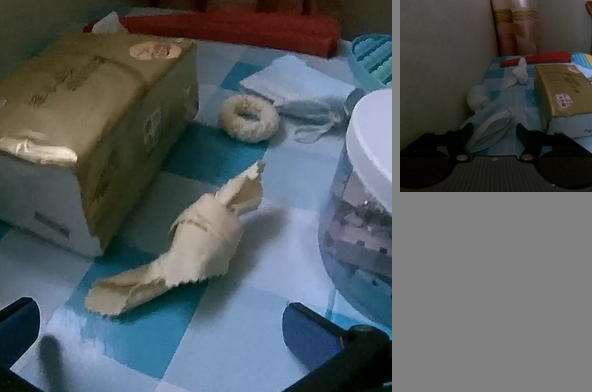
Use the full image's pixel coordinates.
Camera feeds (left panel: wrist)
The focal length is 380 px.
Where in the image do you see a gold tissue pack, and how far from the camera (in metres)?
[74,132], 0.149 metres

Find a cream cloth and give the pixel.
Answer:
[186, 244]

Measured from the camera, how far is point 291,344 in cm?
13.5

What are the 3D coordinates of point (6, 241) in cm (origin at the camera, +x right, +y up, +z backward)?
(-9.9, -2.3, -18.1)

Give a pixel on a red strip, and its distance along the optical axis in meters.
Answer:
[227,24], 0.364 meters

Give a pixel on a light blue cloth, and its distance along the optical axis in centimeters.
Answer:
(298, 80), 25.3 centimeters

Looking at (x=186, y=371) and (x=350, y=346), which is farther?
(x=186, y=371)

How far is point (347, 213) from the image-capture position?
148 millimetres

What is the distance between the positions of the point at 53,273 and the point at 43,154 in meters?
0.059

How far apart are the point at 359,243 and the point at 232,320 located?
62 millimetres

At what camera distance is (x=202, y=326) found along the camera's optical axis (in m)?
0.151

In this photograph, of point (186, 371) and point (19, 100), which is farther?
point (19, 100)

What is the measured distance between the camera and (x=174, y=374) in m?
0.136

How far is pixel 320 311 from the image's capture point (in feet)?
0.512

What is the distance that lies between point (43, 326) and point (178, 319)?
5.9cm

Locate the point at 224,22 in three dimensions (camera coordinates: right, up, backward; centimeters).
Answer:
(3.2, 18.0, -36.7)

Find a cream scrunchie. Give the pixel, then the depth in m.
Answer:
(249,117), 0.258 m

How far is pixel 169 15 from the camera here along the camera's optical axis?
0.382 m

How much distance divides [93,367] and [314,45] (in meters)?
0.343

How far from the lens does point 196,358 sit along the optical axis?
0.141 meters

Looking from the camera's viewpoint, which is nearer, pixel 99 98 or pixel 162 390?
pixel 162 390

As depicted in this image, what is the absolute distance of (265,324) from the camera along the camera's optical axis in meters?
0.152
